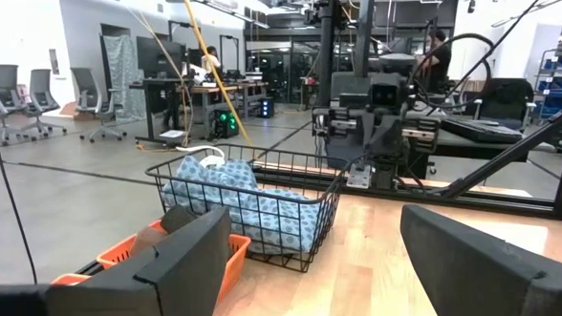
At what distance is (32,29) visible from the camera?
467.3 centimetres

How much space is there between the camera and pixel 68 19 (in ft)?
16.022

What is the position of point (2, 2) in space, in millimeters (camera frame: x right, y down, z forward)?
(-3817, -2137, 4339)

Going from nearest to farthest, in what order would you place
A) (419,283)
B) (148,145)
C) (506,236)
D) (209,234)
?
1. (209,234)
2. (419,283)
3. (506,236)
4. (148,145)

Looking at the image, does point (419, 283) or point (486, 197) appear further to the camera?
point (486, 197)

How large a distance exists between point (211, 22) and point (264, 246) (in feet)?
18.508

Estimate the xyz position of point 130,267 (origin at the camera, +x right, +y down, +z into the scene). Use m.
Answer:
(-0.031, 0.023, 0.064)

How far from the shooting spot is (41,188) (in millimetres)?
2895

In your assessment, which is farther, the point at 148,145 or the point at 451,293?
the point at 148,145

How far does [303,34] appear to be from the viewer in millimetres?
5427

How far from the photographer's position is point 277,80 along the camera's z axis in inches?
218.55

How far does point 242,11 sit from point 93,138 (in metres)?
3.225

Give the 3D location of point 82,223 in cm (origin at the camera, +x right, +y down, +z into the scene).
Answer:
(-144.3, 48.1, 226.5)

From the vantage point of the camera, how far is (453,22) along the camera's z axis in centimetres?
471.4

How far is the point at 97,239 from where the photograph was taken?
2062mm

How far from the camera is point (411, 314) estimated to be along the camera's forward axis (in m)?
0.373

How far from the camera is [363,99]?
3.622 feet

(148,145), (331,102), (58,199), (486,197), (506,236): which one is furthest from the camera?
(148,145)

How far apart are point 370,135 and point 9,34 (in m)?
5.841

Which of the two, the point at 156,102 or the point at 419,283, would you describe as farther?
the point at 156,102

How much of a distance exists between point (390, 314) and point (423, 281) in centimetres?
33.4

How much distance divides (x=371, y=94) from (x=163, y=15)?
5930 millimetres

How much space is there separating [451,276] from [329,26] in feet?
3.835
